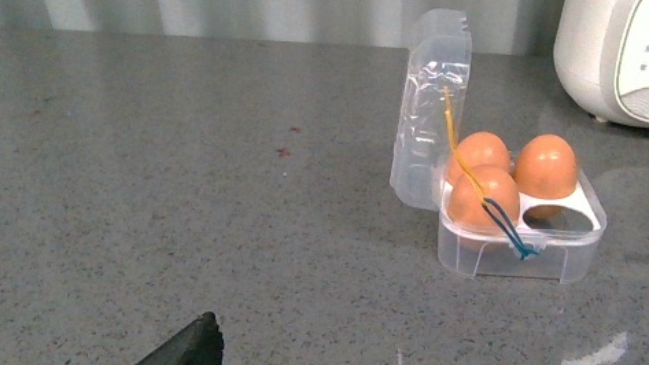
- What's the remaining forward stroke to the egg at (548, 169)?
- The egg at (548, 169) is 23.5 centimeters ahead.
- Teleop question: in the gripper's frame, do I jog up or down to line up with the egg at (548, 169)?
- Move down.
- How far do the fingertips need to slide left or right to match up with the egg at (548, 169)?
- 8.7 centimeters to the right or so.
